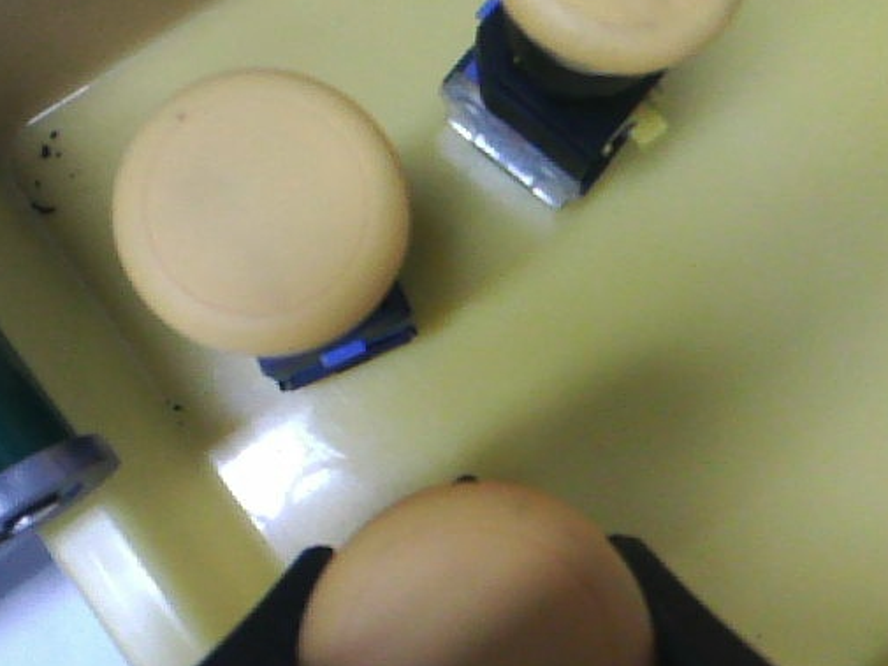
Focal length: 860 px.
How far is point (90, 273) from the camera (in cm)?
18.4
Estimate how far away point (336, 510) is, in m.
0.185
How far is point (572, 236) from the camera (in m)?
0.192
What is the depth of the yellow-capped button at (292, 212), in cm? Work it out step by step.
Physical size ≈ 3.8 cm
Edges: (115, 212), (408, 212)
Size in the image = 408 - 115 = 293 px
Depth = focal length · physical size / size in the image = 860 · 3.8 / 293 = 11.2 cm
